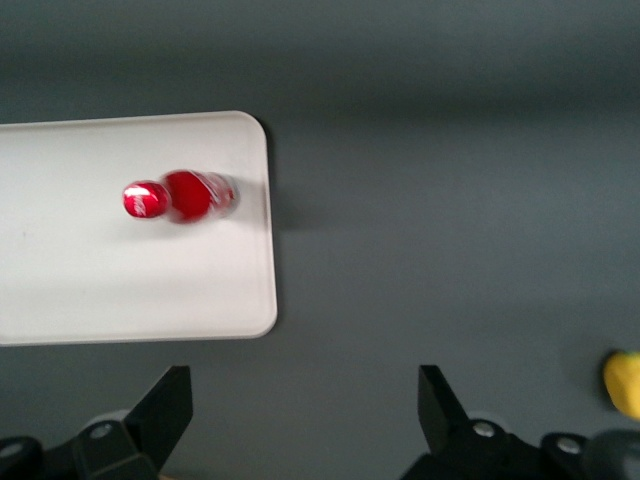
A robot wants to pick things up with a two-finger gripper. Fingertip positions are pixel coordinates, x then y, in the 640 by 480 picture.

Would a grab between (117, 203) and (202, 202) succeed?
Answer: Yes

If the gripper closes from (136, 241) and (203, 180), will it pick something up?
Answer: Yes

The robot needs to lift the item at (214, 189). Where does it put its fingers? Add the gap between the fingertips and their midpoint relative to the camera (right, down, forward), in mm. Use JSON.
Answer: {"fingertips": [[169, 167], [173, 230]], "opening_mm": 50, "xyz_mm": [-124, -33, 311]}

